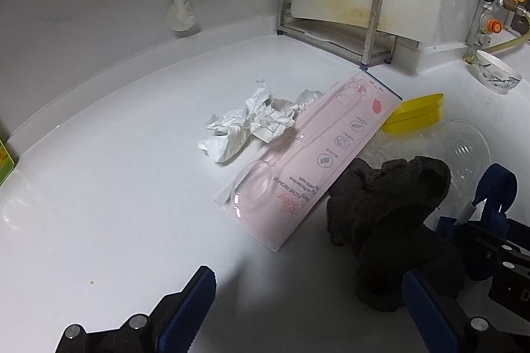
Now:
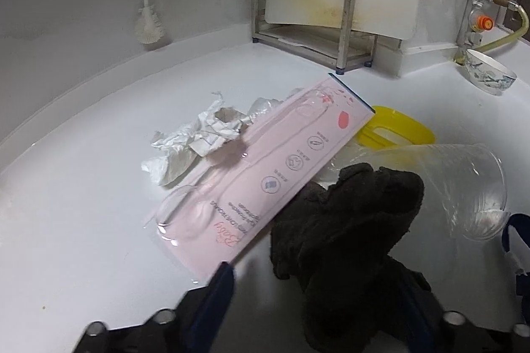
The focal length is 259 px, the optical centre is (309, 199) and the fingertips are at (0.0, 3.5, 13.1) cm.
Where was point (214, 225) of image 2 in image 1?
[278, 197]
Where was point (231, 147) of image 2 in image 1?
[287, 132]
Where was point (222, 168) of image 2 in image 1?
[280, 148]
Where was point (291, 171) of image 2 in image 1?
[340, 149]
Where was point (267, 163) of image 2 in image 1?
[319, 143]
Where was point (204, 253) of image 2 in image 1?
[270, 221]
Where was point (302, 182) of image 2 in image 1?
[350, 158]
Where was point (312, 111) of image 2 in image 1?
[349, 100]
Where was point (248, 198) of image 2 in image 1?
[306, 172]
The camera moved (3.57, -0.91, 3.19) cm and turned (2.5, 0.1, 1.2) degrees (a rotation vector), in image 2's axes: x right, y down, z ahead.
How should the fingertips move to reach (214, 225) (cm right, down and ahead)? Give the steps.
Match in image 1: (278, 197)
Lens distortion: small
Corrected for the turn = (278, 197) rotated by (-2.5, -0.1, -1.2) degrees = (278, 209)
Parallax in x = 278 - 214 = 64 px
Pixels from centre = 278 - 309 = -31 px
Depth = (focal length * move right - pixels from centre * move ahead) / parallax = (259 * 3.57 - (-31) * 3.19) / 64 = (924.63 - (-98.89)) / 64 = 1023.52 / 64 = 16.0 cm
Right of the camera ≈ -6.1 cm
Down from the camera ≈ 1.6 cm
Offset = (right, down, depth) - fingertips = (-6.1, 1.6, 16.0) - (0.0, 3.5, 13.1) = (-6.1, -1.9, 2.9) cm
Would the fingertips close on that exact spot? no
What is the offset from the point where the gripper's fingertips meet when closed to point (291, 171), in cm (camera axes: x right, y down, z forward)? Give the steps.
Match in image 1: (340, 149)
Lens distortion: small
Corrected for the turn = (340, 149) rotated by (-2.5, -0.1, -1.2) degrees = (338, 160)
Parallax in x = 338 - 291 = 47 px
Pixels from centre = 338 - 309 = 29 px
Depth = (focal length * move right - pixels from centre * move ahead) / parallax = (259 * 3.57 - 29 * 3.19) / 47 = (924.63 - 92.51) / 47 = 832.12 / 47 = 17.7 cm
Right of the camera = (x - centre x) * depth / focal length = (291 - 309) * 17.7 / 259 = -1.2 cm
Down from the camera = (y - centre y) * depth / focal length = (171 - 199) * 17.7 / 259 = -1.9 cm
Offset = (right, down, depth) - fingertips = (-1.2, -1.9, 17.7) - (0.0, 3.5, 13.1) = (-1.2, -5.4, 4.6) cm
Would the fingertips close on that exact spot? no
